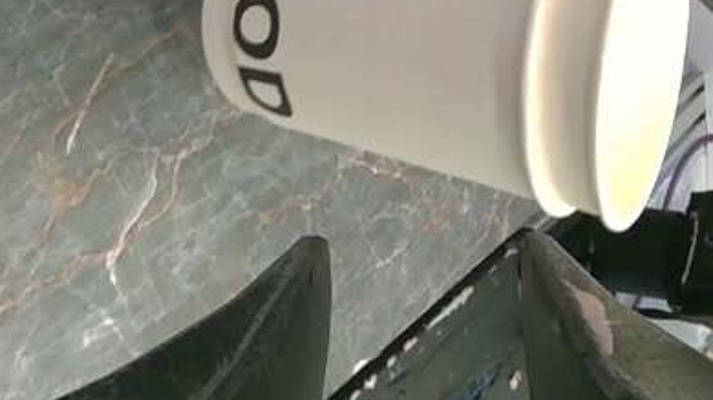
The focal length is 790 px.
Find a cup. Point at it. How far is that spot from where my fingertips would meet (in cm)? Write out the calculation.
Where the fingertips would meet: at (422, 254), depth ≈ 14.9 cm
Cup: at (445, 35), depth ≈ 18.8 cm
Forward = object depth − fingertip depth = 18.8 − 14.9 = 3.9 cm
Right of the fingertips ≈ 0.5 cm
Down from the fingertips ≈ -4.7 cm
Straight-line distance = √(forward² + right² + down²) = √(3.9² + 0.5² + (-4.7)²) = 6.1 cm
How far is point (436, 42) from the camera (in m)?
0.19
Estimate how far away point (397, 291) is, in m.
0.39
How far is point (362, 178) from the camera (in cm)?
36.1
